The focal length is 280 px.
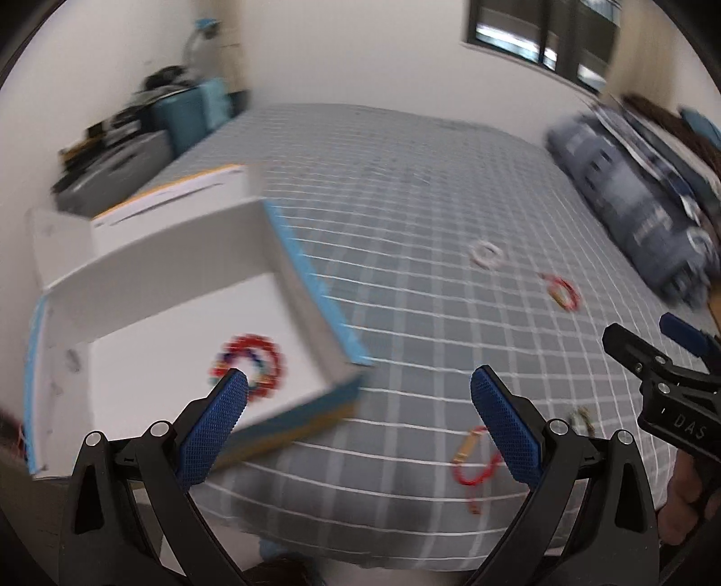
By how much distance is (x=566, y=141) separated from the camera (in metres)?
0.741

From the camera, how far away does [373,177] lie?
2.109 ft

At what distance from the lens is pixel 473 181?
0.688m

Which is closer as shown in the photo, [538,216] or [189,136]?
[538,216]

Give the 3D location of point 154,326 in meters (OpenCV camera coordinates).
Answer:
(-0.274, 0.041, 0.298)

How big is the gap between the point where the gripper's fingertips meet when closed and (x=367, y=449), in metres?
0.152

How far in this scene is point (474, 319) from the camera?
1.129ft

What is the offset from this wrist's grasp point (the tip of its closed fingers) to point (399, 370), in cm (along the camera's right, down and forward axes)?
(4.6, 4.6, 16.4)

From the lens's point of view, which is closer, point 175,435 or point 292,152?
point 175,435

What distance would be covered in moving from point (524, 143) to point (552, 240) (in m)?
0.726

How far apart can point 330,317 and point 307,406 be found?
66mm

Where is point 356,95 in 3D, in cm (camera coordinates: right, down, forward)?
(-1.0, -87.2, 97.7)

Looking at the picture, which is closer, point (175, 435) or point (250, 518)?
point (175, 435)

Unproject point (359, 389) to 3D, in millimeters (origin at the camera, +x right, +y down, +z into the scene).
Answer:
(1, 69, 199)

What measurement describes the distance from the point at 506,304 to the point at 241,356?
0.360 meters

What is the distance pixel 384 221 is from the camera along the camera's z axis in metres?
0.498

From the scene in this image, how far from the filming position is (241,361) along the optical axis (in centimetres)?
28.2

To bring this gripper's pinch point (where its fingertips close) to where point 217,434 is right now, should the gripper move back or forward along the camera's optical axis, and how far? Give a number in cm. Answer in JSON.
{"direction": "back", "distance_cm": 5.2}

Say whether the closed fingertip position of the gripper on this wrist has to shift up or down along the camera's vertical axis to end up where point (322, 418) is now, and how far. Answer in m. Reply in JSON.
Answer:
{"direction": "down", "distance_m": 0.067}

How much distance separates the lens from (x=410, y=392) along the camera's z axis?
278 millimetres

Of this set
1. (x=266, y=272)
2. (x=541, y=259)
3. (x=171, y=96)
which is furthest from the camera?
(x=171, y=96)

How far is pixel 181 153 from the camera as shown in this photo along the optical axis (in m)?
0.799

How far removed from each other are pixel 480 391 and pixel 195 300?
0.359 m

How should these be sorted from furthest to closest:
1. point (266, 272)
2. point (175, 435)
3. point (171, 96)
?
1. point (171, 96)
2. point (266, 272)
3. point (175, 435)

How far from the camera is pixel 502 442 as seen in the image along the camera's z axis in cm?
7.6

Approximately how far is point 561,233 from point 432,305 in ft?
1.624

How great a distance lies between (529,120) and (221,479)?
57.79 inches
